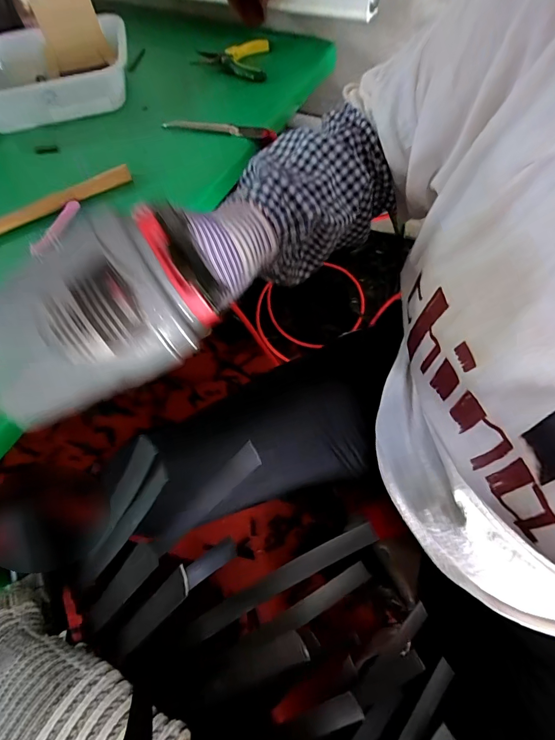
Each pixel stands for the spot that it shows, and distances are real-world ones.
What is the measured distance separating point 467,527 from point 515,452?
0.117 metres

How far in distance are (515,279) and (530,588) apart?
0.832ft

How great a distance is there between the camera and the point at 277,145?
0.316 m

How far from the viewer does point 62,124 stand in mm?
591

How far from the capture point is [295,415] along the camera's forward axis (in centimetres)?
39.1

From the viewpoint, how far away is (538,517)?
0.690 feet

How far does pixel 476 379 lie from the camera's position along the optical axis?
229 millimetres

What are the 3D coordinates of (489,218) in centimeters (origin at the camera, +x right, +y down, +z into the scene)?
(12.4, -8.9, 22.1)

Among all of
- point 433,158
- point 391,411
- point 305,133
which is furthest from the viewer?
point 391,411

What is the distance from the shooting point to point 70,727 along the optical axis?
0.434ft

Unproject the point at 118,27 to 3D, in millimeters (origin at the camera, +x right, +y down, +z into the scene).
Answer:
(-281, -605, 640)

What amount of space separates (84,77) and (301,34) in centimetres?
38.6

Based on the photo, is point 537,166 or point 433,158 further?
point 433,158

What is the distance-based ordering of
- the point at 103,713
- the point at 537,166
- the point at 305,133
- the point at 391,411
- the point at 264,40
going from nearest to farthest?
the point at 103,713 → the point at 537,166 → the point at 305,133 → the point at 391,411 → the point at 264,40

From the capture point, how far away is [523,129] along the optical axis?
19.7 cm

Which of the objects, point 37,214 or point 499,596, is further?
point 37,214

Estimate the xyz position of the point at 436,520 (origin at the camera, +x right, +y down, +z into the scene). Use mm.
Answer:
(140, 133, 333)

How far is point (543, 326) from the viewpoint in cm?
19.4

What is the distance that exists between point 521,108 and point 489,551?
1.010 feet

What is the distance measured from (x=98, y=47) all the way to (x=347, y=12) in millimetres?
439

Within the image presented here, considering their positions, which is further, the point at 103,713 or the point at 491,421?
the point at 491,421

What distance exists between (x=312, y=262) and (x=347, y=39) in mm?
584

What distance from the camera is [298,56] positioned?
2.105 ft
